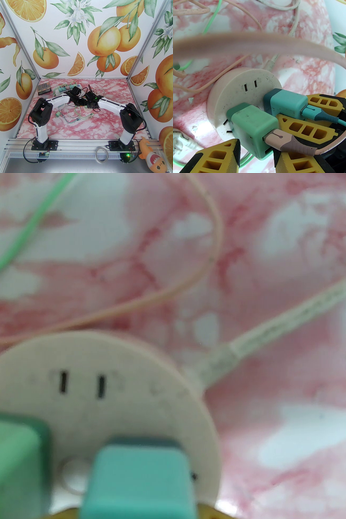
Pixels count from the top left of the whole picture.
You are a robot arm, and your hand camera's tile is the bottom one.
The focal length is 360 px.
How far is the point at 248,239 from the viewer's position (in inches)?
5.44

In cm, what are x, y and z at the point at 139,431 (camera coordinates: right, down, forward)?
(-1.0, 2.7, 11.1)

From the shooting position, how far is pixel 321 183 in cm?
13.6

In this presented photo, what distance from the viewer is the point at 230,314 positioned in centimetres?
14.0

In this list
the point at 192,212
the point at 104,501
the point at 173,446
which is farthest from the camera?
the point at 192,212

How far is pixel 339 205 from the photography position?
137mm

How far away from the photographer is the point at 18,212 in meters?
0.137

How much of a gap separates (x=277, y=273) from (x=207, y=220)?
3.5 cm

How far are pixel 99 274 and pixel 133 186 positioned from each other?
41mm

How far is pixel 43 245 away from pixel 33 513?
0.105 m

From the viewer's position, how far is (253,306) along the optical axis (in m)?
0.140

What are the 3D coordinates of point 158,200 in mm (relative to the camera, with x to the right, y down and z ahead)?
(-5, -60, 137)

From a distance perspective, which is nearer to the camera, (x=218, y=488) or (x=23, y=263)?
(x=218, y=488)

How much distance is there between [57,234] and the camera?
0.451 ft

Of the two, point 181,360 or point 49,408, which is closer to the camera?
point 49,408

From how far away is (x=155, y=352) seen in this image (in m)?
0.124

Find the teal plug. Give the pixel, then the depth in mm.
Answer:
(137, 505), 67 mm
